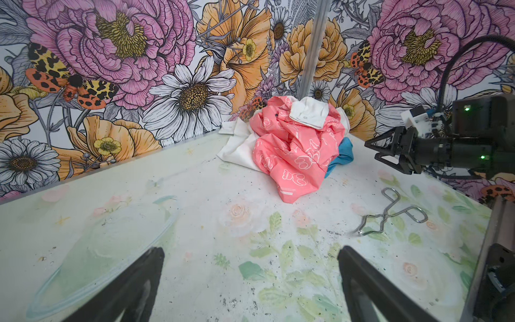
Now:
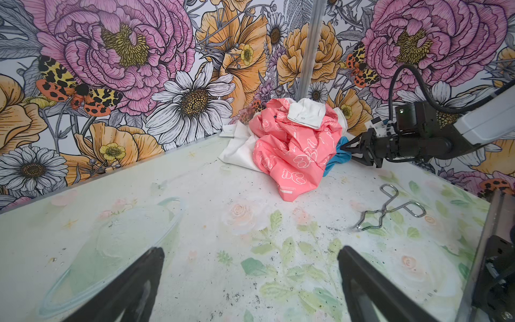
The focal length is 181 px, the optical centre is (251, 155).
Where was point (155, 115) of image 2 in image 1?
[153, 110]
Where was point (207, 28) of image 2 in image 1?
[208, 20]
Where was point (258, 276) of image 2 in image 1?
[256, 281]
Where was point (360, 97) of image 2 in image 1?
[363, 97]
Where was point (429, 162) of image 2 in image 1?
[431, 166]
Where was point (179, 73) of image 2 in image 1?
[178, 67]
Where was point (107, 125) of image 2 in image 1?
[102, 118]
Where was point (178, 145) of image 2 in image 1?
[176, 141]
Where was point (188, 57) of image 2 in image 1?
[188, 49]
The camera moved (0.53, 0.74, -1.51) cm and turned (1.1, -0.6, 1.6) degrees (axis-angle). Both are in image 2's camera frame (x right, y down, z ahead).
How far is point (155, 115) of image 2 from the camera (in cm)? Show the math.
Match in image 1: (153, 110)
Lens distortion: small
Corrected for the turn = (153, 110) rotated by (-1.1, 0.6, -1.6) degrees = (155, 117)
Shift in y = 117 - 115 = 2 px, too small to triangulate
Depth ≈ 57.5 cm
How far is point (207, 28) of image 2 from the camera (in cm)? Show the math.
Match in image 1: (208, 20)
Lens distortion: small, but non-square pixels can throw off triangulation
Depth ≈ 55.0 cm
